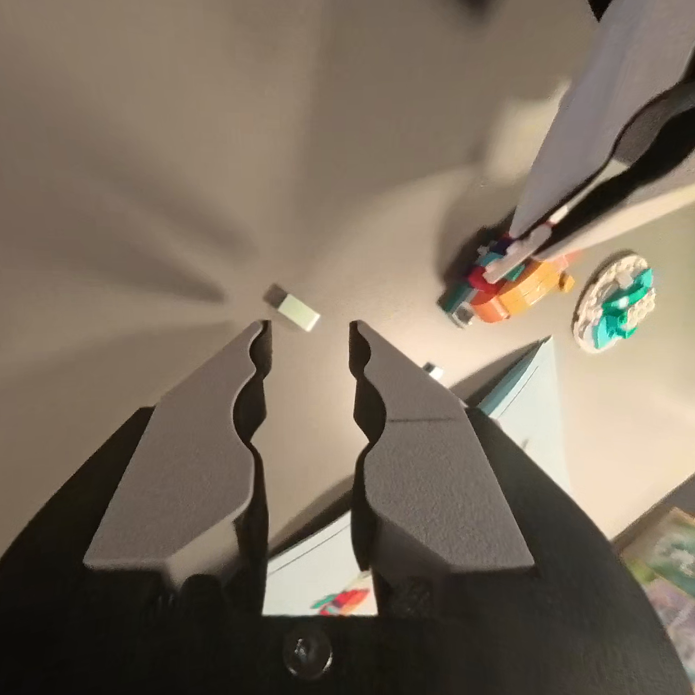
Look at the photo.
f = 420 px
1. Compute the depth of pixel (300, 354) in camera coordinates. Answer in m. No need to be exact.
0.18
2. Please report the distance between the lens and pixel (408, 141). Answer in m. No need to be exact.
0.17
3. What's the depth to pixel (460, 410)? Answer in m. No need to be exact.
0.10
4. Please estimate how far pixel (558, 330) lies from pixel (304, 473). Answer in m. No need to be exact.
0.18
